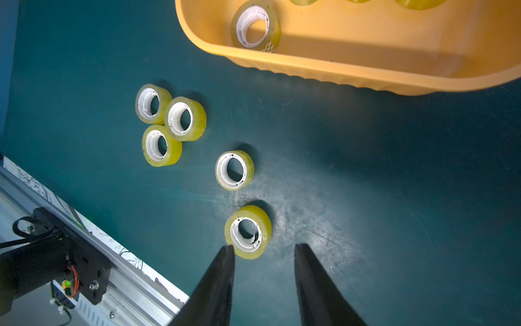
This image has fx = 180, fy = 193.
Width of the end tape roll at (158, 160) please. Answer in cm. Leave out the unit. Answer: 4.9
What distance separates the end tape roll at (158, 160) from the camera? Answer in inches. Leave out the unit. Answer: 8.8
